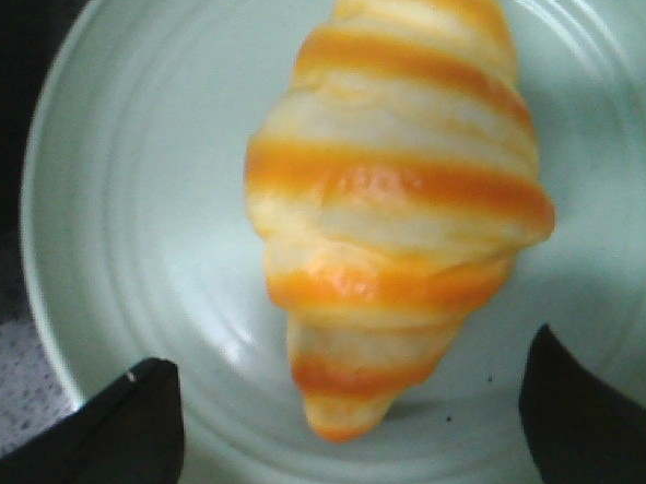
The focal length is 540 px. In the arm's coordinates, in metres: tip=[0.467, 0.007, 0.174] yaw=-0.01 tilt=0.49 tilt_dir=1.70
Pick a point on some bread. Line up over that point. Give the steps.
Bread: at (396, 196)
Spot straight below the gripper: (356, 382)
Error right in the image ≈ 0.011 m
Error up in the image ≈ 0.044 m
Image right, in the arm's axes = (cos(yaw), sin(yaw)) = (cos(-0.01), sin(-0.01)) = (1.000, -0.010)
Image up, in the arm's axes = (-sin(yaw), cos(yaw)) = (0.010, 1.000)
Move = error right × image right + error up × image up = 0.011 × (1.000, -0.010) + 0.044 × (0.010, 1.000) = (0.011, 0.044) m
Goal = tip + move = (0.467, 0.007) + (0.011, 0.044) = (0.478, 0.051) m
Length of the move = √(0.011² + 0.044²) = 0.045 m
Lined up before the move (within 0.02 m)? 0.045 ≥ 0.02, so no
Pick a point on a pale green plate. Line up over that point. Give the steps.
Pale green plate: at (142, 248)
Spot straight below the gripper: (356, 382)
Error right in the image ≈ -0.068 m
Error up in the image ≈ 0.039 m
Image right, in the arm's axes = (cos(yaw), sin(yaw)) = (cos(-0.01), sin(-0.01)) = (1.000, -0.010)
Image up, in the arm's axes = (-sin(yaw), cos(yaw)) = (0.010, 1.000)
Move = error right × image right + error up × image up = -0.068 × (1.000, -0.010) + 0.039 × (0.010, 1.000) = (-0.068, 0.040) m
Goal = tip + move = (0.467, 0.007) + (-0.068, 0.040) = (0.399, 0.047) m
Length of the move = √((-0.068)² + 0.040²) = 0.079 m
Lined up before the move (within 0.02 m)? 0.079 ≥ 0.02, so no
